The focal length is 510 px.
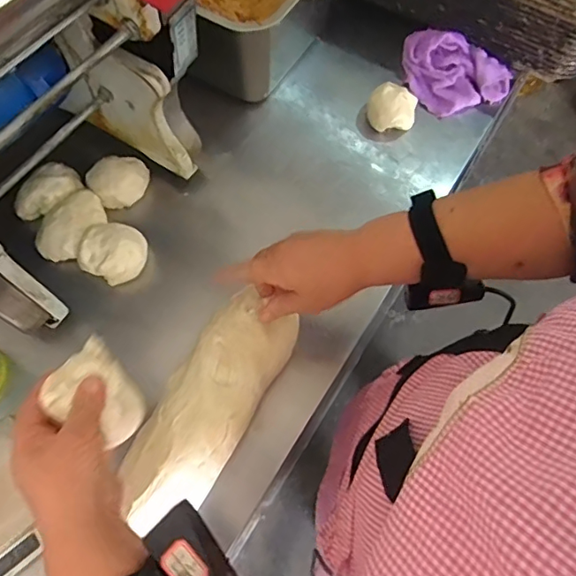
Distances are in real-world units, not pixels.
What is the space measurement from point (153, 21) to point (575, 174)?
0.352m

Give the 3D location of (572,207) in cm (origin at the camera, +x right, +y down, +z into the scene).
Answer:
(20.2, -5.8, 35.0)

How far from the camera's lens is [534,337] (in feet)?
0.972

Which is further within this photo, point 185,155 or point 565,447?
point 185,155

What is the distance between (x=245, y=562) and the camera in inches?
46.68

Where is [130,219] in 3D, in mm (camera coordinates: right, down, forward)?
(-201, -91, 662)

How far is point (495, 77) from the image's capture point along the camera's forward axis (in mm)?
715

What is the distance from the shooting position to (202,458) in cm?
47.4

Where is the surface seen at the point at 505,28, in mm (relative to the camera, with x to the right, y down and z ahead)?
(312, -372, 686)

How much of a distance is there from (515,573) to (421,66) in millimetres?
657

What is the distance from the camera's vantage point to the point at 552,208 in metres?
0.357

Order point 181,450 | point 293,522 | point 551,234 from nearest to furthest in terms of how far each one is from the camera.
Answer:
point 551,234
point 181,450
point 293,522

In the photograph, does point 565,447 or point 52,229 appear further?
point 52,229

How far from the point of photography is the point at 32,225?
629 mm

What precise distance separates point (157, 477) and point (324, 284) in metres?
0.217

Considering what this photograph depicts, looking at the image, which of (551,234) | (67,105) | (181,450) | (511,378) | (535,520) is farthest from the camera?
(67,105)

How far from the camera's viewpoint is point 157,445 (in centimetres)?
47.8

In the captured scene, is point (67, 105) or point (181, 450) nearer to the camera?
point (181, 450)

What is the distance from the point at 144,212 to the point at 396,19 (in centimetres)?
48.7

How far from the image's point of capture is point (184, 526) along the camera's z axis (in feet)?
1.182

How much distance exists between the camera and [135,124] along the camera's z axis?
1.893 ft

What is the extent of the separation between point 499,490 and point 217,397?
30.5 centimetres

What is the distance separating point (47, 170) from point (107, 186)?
0.230 ft
